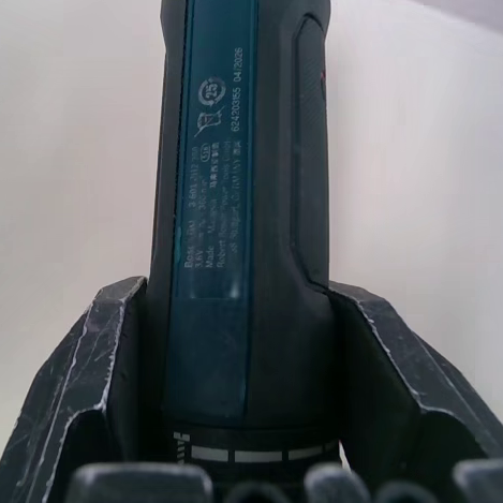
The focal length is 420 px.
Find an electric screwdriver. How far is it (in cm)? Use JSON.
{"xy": [239, 341], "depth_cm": 6.8}
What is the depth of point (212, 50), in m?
0.078
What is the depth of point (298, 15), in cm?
8.2
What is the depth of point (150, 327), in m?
0.076
